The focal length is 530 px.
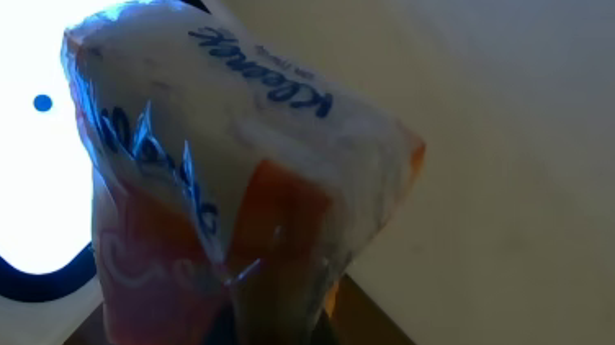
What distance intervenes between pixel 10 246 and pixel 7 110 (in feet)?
0.10

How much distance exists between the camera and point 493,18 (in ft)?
0.53

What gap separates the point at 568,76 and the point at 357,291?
0.601 feet

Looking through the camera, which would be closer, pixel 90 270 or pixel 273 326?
pixel 273 326

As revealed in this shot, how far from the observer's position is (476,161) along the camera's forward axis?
210mm

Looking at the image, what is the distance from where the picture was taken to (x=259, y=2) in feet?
0.62

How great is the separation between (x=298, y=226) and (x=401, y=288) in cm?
24.0

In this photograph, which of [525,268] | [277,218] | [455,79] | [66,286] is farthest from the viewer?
[525,268]

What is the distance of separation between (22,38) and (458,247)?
8.06 inches

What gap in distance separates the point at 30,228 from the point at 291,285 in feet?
0.26

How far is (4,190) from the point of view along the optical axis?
0.12 metres

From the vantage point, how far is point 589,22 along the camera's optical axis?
0.504 feet

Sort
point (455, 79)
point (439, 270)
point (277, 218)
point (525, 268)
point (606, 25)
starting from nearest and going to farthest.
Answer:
point (277, 218), point (606, 25), point (455, 79), point (525, 268), point (439, 270)

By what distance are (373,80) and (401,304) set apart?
16.4cm

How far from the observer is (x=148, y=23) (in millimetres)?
96

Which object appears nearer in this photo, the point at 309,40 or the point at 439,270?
the point at 309,40

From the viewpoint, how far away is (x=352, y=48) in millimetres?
190

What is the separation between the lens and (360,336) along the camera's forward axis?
1.011ft

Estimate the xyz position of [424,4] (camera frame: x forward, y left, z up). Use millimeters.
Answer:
(167, -37, 53)

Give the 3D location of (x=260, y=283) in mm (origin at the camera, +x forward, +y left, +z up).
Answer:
(79, 7, -16)

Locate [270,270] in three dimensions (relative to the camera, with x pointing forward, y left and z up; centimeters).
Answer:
(7.8, 0.6, -1.4)

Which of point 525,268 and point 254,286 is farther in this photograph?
point 525,268

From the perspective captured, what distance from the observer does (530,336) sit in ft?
0.95
